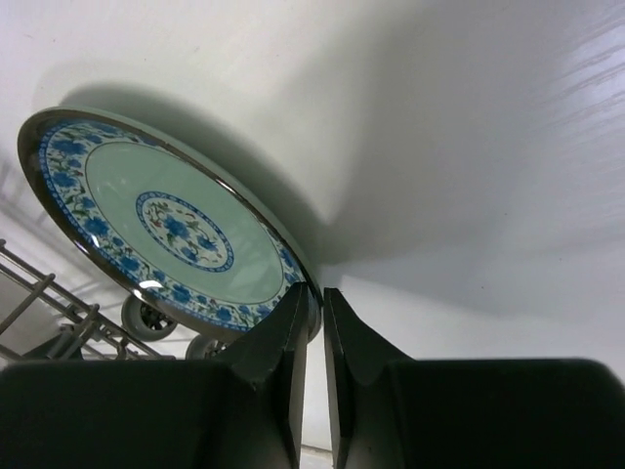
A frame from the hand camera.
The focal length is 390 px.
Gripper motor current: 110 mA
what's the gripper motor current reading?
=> It's reading 110 mA.
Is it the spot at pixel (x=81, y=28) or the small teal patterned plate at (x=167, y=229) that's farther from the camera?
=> Of the pair the spot at pixel (x=81, y=28) and the small teal patterned plate at (x=167, y=229), the one farther out is the small teal patterned plate at (x=167, y=229).
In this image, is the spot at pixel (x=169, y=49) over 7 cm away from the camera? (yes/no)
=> Yes.
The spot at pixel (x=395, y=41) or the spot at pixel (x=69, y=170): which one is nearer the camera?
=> Of the spot at pixel (x=395, y=41) and the spot at pixel (x=69, y=170), nearest the camera position is the spot at pixel (x=395, y=41).
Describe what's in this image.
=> A wrist-camera view of black gripper fingers at the rim of a pale green plate with a blue floral pattern, over a white surface with a metal wire rack at the lower left.
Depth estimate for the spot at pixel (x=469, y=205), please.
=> The depth of the spot at pixel (x=469, y=205) is 11.0 cm.
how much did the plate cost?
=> Can't tell the plate's price from a photo.
